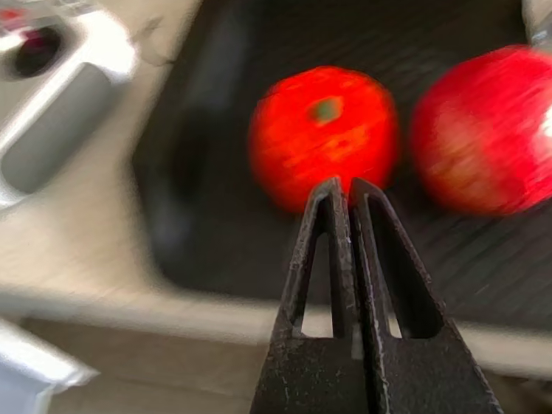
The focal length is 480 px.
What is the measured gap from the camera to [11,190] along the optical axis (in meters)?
0.320

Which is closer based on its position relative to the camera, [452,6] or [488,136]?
[488,136]

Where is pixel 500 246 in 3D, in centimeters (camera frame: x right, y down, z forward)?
(11.7, 2.0, 24.4)

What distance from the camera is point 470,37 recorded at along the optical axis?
13.17 inches

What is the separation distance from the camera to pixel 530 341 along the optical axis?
0.737 ft

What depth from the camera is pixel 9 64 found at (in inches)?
13.45

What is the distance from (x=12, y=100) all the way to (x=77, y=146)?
0.049 metres

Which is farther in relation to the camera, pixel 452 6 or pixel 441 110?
pixel 452 6

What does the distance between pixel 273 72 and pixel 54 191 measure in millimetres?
174

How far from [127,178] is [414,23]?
232 mm

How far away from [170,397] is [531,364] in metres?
0.991

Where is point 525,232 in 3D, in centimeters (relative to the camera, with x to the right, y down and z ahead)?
(13.1, 1.3, 24.6)

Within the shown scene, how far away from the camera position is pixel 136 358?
1149 mm

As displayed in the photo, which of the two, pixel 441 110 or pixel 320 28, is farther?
pixel 320 28

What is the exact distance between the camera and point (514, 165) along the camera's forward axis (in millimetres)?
205

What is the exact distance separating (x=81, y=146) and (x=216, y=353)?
85.0 centimetres

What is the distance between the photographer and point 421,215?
0.262 metres

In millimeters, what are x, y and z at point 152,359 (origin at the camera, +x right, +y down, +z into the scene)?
(-288, 352, 1140)

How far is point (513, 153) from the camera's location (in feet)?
0.667

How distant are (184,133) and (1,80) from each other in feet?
0.438

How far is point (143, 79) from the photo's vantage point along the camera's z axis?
39.1 cm
